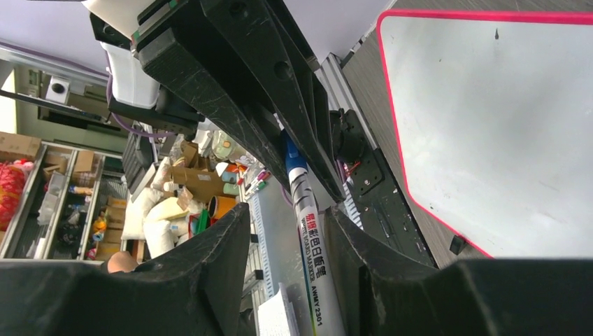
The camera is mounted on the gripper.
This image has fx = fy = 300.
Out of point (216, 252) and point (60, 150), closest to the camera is point (216, 252).
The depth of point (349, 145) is 24.2 inches.
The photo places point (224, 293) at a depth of 3.4 inches.
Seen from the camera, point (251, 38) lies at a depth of 5.2 inches.
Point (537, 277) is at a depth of 1.3 inches.
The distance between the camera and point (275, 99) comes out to 5.8 inches.
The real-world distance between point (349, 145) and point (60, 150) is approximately 165.2 inches.
